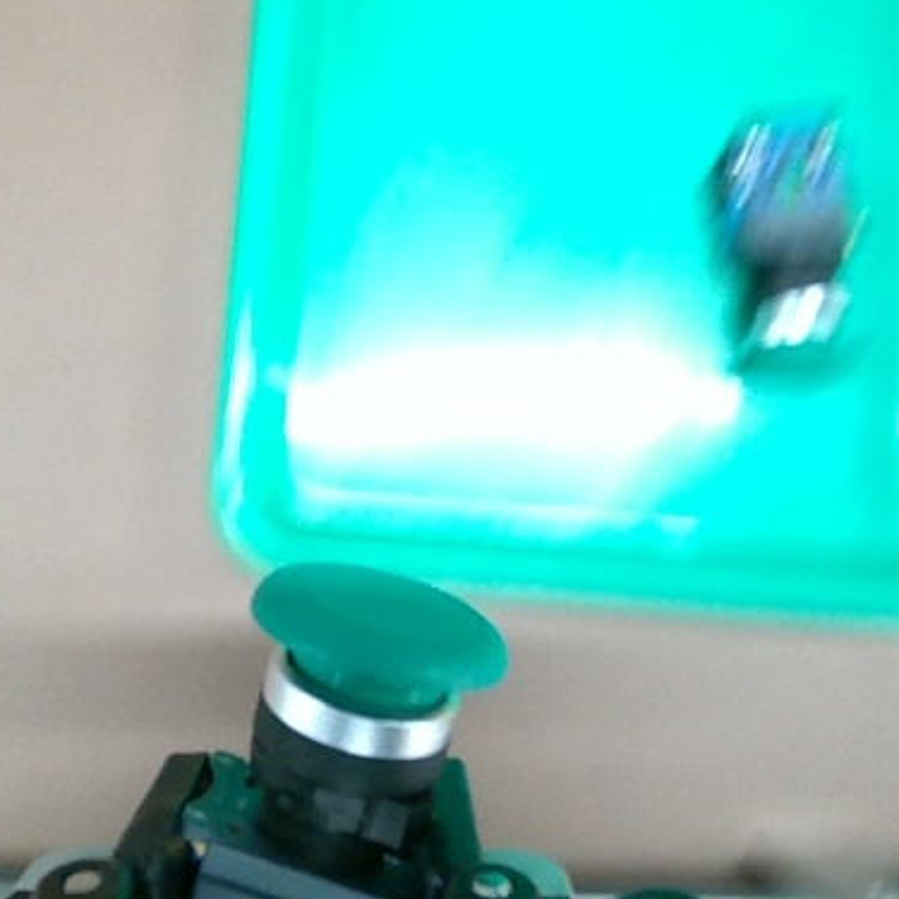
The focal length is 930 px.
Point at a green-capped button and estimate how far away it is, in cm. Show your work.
Location: (387, 646)
Endpoints: (252, 613), (503, 676)
Size in pixels = √((503 - 252)² + (676 - 613)²) = 259 px
True size ≈ 4.0 cm
Depth = focal length × true size / size in pixels = 930 × 4.0 / 259 = 14.4 cm
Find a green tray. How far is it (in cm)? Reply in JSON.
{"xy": [487, 389], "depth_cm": 31.5}
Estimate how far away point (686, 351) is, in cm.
31.4
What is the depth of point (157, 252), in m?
0.322
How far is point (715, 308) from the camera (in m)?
0.315
